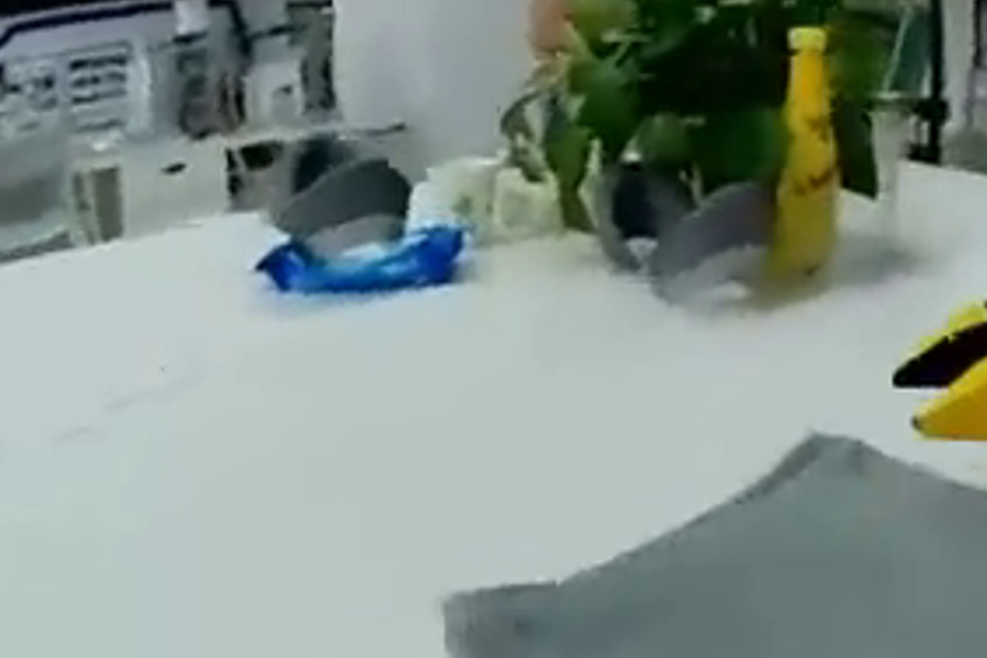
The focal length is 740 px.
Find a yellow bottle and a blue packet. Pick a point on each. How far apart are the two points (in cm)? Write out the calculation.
Yellow bottle: pixel (803, 246), depth ≈ 58.8 cm
Blue packet: pixel (428, 257), depth ≈ 60.2 cm
Difference across the image ≈ 31.2 cm
Depth difference = 60.2 − 58.8 = 1.4 cm
Straight-line distance = √(difference across the image² + depth difference²) = √(31.2² + 1.4²) = 31.2 cm
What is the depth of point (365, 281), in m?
0.593
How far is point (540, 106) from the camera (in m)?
0.684
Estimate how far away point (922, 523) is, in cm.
25.9
